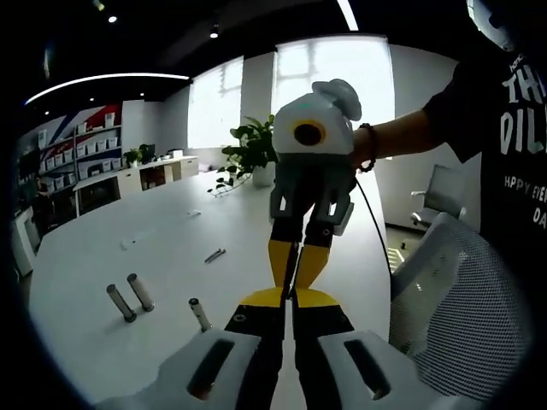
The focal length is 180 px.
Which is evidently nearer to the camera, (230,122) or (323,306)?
(323,306)

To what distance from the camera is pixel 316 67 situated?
6.877 ft

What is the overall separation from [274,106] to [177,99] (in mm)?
3323

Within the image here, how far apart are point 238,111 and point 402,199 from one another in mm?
3135

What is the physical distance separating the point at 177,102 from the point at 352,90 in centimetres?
544.8

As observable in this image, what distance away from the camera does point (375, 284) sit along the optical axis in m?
0.283

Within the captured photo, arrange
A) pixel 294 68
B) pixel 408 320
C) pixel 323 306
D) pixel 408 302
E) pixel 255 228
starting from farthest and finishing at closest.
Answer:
pixel 294 68 > pixel 255 228 > pixel 408 302 > pixel 408 320 > pixel 323 306

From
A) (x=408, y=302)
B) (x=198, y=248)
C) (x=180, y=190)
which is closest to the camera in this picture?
(x=408, y=302)

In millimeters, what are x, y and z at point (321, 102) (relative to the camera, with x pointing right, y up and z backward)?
(31, 87, -129)

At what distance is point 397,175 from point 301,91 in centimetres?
183.5

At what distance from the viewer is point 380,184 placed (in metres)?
2.129

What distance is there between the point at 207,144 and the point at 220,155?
1.740 ft

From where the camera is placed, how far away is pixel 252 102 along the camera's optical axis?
8.670 feet

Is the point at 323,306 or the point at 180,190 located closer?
the point at 323,306

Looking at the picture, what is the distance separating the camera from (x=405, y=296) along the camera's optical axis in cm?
24.1

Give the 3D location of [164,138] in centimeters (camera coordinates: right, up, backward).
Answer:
(-363.6, 208.6, -430.9)

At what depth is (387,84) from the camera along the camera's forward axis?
1.722 m

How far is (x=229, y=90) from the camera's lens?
2957mm

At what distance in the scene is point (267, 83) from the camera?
242.7cm

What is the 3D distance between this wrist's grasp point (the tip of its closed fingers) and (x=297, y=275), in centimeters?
2.0

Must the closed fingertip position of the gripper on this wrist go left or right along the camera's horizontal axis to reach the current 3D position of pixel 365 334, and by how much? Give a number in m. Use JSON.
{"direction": "right", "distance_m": 0.028}

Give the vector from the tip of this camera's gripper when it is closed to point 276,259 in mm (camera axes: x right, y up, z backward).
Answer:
(-10, 17, -26)

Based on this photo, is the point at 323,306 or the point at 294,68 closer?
the point at 323,306

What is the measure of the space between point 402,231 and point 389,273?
83.74 inches

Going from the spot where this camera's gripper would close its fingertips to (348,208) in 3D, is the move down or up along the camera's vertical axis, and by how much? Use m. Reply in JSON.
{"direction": "up", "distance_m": 0.057}

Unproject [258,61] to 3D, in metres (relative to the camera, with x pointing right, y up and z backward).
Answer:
(-0.453, 2.556, -2.363)

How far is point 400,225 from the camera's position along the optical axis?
83.34 inches
